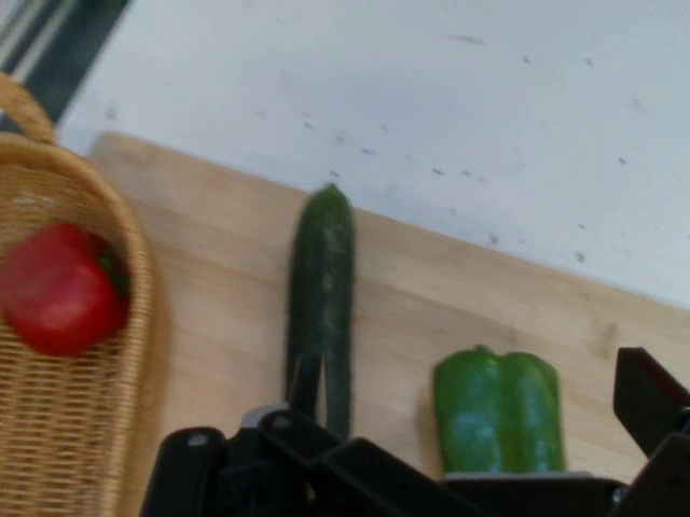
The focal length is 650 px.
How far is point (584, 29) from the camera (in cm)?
49.9
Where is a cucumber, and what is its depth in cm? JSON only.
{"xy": [320, 291], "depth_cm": 37.4}
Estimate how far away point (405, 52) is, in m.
0.518
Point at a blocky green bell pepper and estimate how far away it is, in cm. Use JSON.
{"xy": [500, 409], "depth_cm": 33.0}
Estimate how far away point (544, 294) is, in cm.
40.3
